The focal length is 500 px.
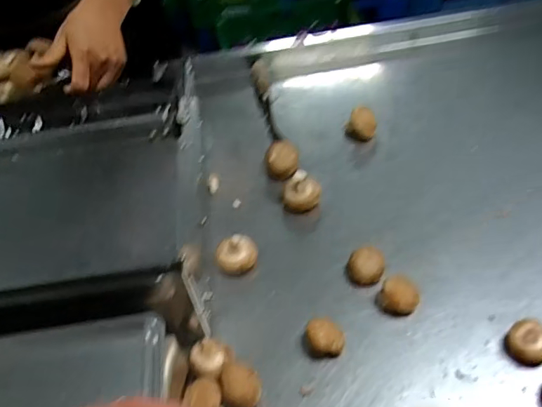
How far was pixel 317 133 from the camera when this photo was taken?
2.694ft

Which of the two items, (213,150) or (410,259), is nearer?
(410,259)

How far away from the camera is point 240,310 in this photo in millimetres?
603

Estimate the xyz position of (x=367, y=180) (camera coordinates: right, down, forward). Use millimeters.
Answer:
(143, -34, 740)

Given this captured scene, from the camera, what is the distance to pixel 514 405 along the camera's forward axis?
1.631ft

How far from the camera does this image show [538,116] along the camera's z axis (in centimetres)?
79.4

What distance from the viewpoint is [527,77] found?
87.4cm

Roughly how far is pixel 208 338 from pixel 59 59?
42.9cm

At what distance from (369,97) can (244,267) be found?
412 mm

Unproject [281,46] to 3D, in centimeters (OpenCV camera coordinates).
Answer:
(2.0, -30.8, 97.7)

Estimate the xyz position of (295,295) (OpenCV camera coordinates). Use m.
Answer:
(0.031, 0.114, 0.614)

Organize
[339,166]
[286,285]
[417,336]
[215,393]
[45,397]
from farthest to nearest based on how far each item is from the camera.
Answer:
[339,166], [286,285], [417,336], [215,393], [45,397]

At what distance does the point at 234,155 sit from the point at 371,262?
305 millimetres

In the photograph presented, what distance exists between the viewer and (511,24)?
1028 mm

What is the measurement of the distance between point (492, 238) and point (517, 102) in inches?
12.45

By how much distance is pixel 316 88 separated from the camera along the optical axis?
0.895 m

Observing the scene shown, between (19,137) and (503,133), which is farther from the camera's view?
(503,133)

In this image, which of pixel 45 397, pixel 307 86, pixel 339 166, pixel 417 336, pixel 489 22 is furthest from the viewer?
pixel 489 22

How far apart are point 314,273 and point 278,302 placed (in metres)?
0.062

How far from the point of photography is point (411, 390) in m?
0.513

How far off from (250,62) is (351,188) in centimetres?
36.0

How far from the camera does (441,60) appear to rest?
3.044 feet
